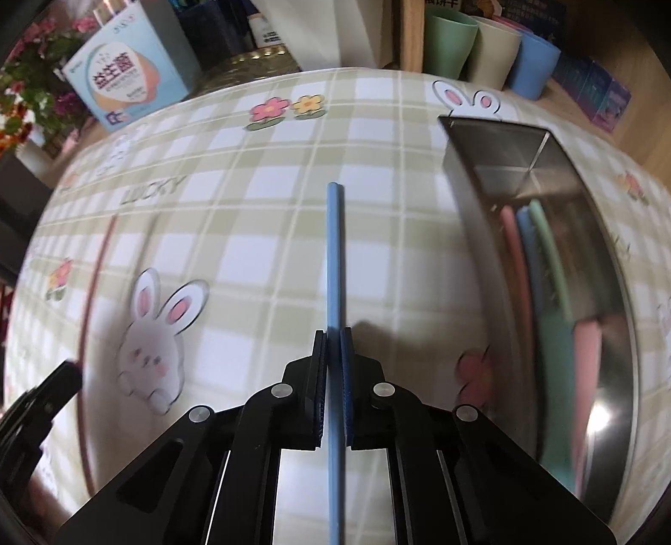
1. For this image, determine the depth of the blue chopstick seen at column 335, row 254. Report lengths in inches. Leave out the unit.
5.8
2. Which of the point at column 330, row 93 and the steel box seen at column 473, row 233 is the camera farther from?
point at column 330, row 93
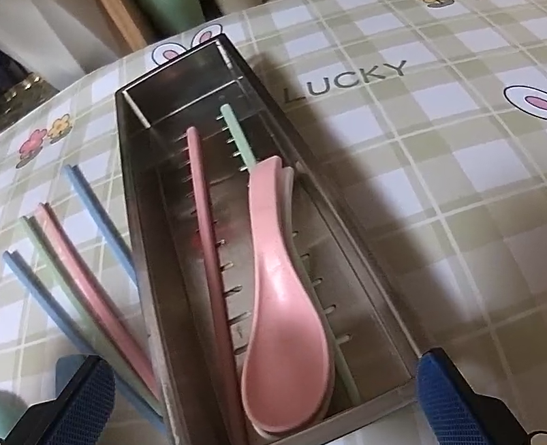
3. For this image, determine the depth of the dark pink chopstick seen at column 211, row 247. Report lengths in inches. Leave out the unit.
8.9
4. Which of the point at column 10, row 43 and the point at column 482, row 41 is the camera farther from?
point at column 10, row 43
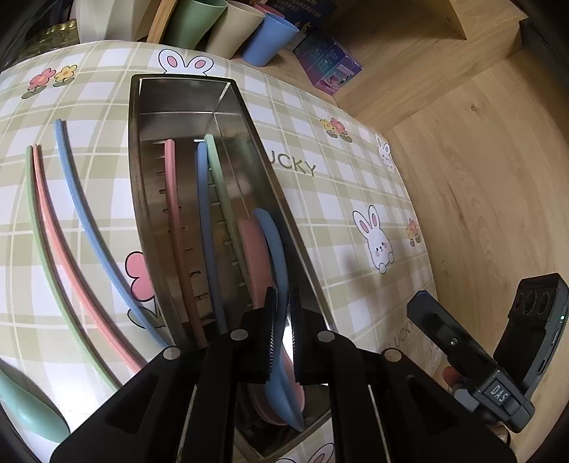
5. For this image, determine the depth of the point at column 352, row 323. Report lengths in inches. Leave out the unit.
8.0
6. Which of the pink spoon seen at column 250, row 245 and the point at column 345, row 120 is the camera farther from?
point at column 345, row 120
